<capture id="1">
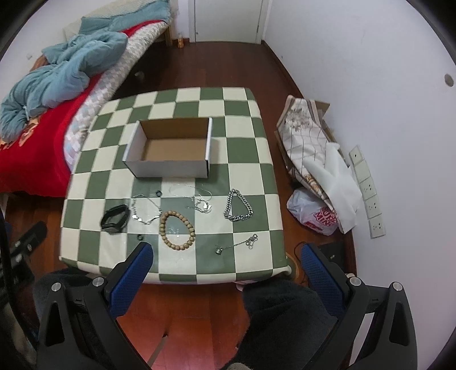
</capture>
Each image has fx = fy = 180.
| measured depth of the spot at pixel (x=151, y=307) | 625 mm. |
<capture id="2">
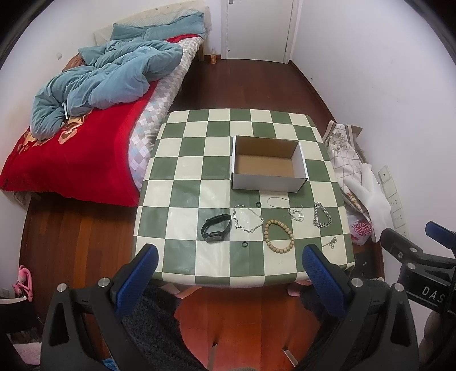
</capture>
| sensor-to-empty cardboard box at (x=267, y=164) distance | 486 mm. |
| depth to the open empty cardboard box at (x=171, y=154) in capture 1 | 410 mm. |
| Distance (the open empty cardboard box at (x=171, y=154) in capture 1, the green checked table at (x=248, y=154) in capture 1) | 190 mm. |
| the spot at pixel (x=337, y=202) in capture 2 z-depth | 436 mm. |
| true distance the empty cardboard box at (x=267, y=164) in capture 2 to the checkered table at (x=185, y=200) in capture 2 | 248 mm. |
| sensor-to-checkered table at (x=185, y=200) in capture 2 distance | 433 mm. |
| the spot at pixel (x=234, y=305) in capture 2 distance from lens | 682 mm. |
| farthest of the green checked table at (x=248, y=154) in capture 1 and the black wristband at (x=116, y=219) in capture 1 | The green checked table. |
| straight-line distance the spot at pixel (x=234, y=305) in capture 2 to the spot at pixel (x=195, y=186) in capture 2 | 586 mm. |
